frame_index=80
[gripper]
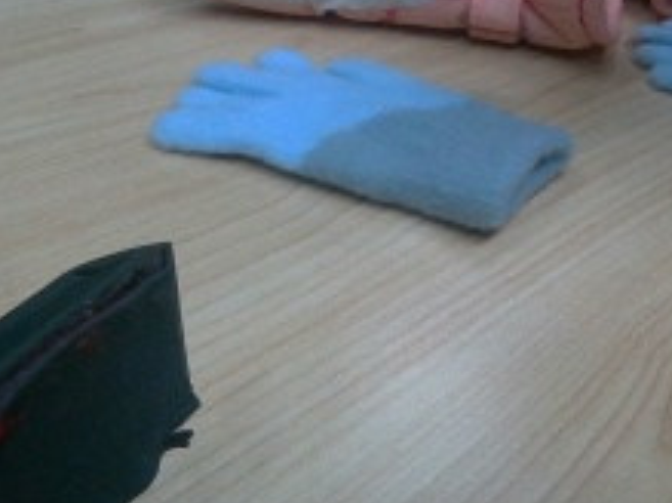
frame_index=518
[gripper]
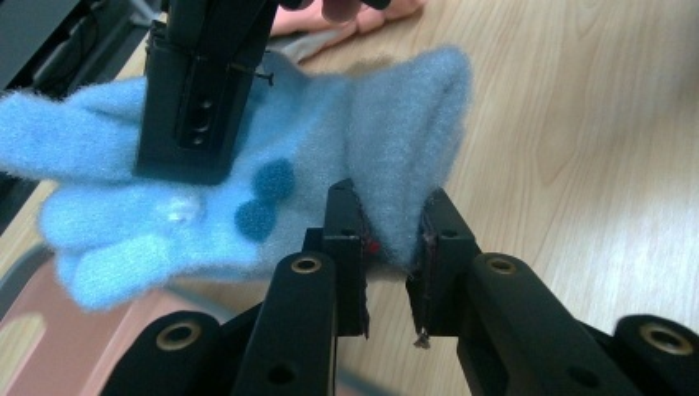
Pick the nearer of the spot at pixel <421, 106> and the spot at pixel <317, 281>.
spot at pixel <317, 281>

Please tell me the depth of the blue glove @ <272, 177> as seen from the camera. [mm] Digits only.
99

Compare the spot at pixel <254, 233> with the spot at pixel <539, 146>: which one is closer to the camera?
spot at pixel <254, 233>

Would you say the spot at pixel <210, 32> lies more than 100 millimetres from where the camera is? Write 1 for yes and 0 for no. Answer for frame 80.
1

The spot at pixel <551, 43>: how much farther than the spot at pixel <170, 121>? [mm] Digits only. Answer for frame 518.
166

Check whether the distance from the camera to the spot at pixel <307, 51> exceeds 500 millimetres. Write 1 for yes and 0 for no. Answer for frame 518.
0

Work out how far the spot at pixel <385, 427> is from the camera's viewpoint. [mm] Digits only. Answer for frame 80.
145

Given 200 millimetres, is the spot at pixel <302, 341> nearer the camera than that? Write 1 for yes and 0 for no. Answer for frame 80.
1

